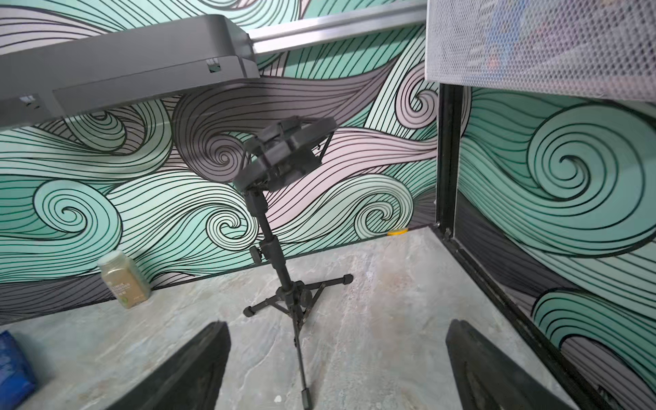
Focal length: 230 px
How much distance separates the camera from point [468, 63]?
It's about 25.1 centimeters away.
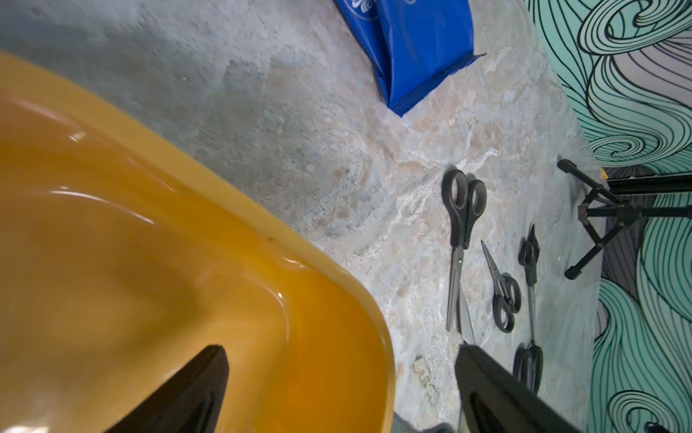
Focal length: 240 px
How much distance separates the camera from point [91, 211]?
It's about 8.8 centimeters away.
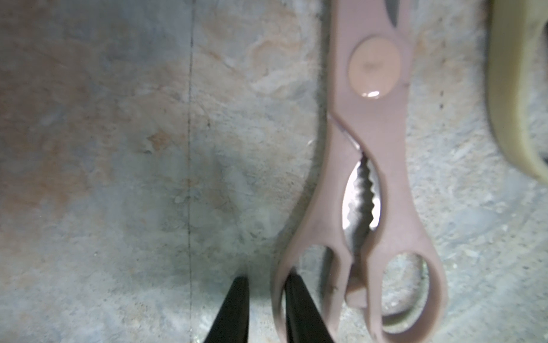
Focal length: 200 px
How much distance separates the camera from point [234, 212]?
It's about 8.7 centimeters away.
